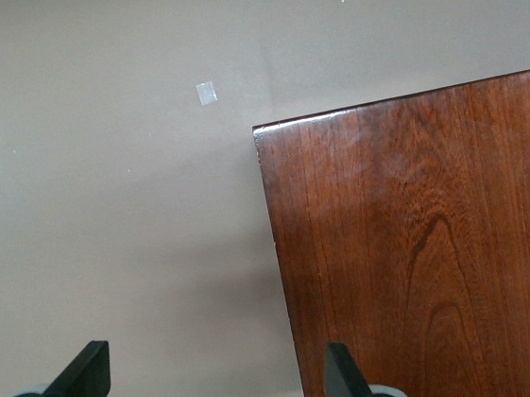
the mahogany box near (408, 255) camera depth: 0.35 meters
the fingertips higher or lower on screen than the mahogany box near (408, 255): lower
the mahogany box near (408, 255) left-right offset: 0.17 meters to the right
